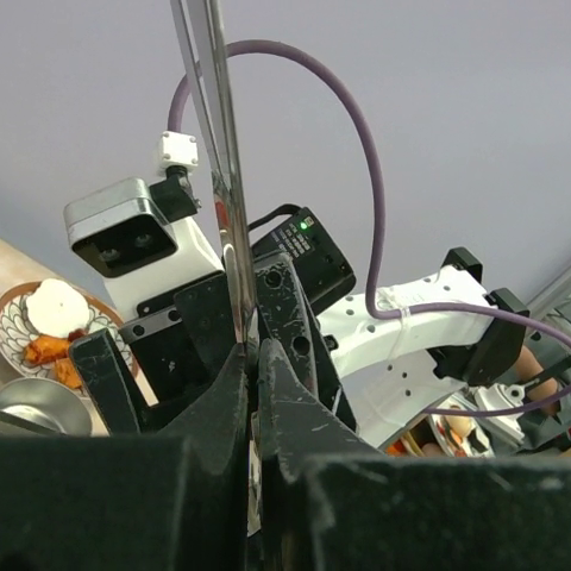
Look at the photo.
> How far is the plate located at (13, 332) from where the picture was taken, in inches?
25.8 inches
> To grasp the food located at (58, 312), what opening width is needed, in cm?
7.8 centimeters
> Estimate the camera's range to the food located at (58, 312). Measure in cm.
71.5 centimeters
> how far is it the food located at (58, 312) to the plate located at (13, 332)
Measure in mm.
73 millimeters
